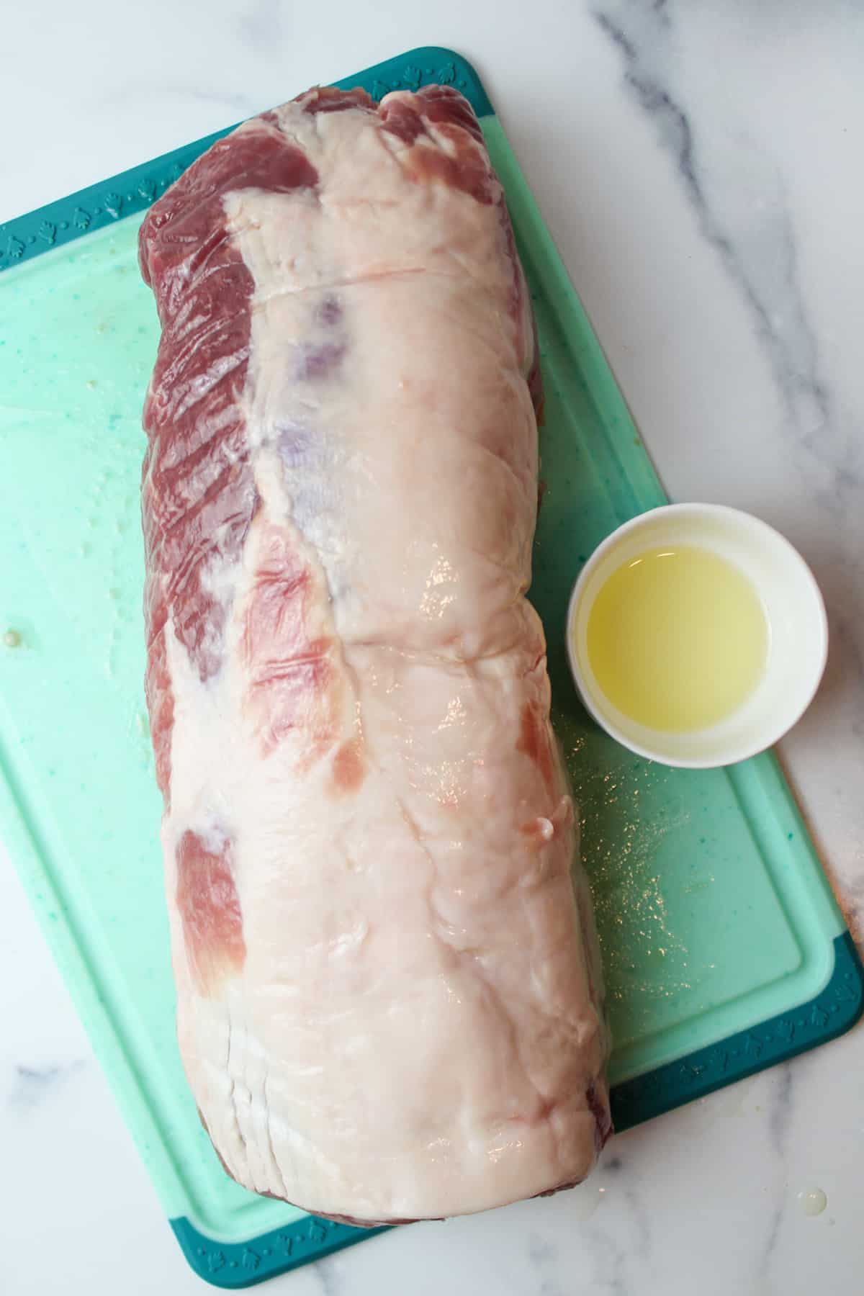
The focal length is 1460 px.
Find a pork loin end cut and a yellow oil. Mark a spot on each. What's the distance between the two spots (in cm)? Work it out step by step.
Pork loin end cut: pixel (358, 677), depth ≈ 41.8 cm
Yellow oil: pixel (677, 638), depth ≈ 50.6 cm
Difference across the image ≈ 10.7 cm
Depth difference = 50.6 - 41.8 = 8.8 cm
Straight-line distance = √(difference across the image² + depth difference²) = √(10.7² + 8.8²) = 13.9 cm
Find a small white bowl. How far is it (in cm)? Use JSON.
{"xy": [783, 631], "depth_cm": 50.1}
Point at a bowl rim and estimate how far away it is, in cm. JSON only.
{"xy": [741, 523], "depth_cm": 48.9}
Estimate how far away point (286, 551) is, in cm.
42.3
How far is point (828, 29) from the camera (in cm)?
55.0
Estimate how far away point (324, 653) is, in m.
0.418
